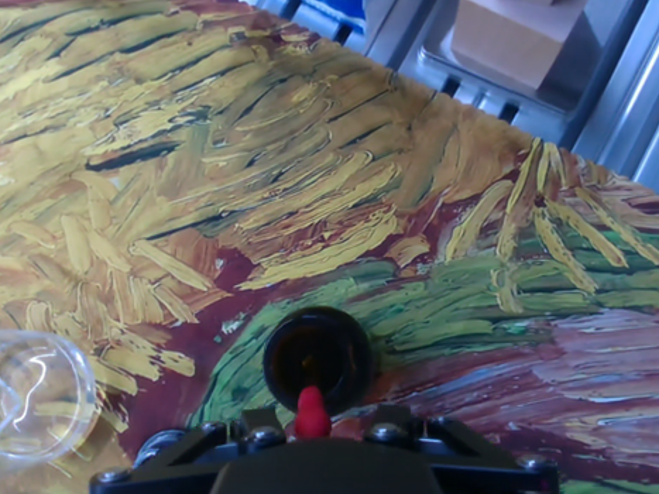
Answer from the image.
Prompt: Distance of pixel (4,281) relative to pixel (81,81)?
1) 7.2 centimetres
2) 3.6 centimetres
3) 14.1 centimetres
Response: 3

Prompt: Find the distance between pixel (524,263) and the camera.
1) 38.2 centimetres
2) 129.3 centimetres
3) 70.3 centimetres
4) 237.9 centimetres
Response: 1

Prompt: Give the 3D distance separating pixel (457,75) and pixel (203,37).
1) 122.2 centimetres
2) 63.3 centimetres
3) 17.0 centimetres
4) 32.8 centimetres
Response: 3

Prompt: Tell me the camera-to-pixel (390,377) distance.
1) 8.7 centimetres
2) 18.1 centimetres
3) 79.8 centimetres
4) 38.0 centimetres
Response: 4

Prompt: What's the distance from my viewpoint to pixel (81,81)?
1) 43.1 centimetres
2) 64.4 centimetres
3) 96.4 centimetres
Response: 1

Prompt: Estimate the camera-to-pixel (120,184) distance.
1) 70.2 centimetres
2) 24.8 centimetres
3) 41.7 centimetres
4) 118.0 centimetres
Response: 3

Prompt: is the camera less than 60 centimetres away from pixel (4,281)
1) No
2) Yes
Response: 2

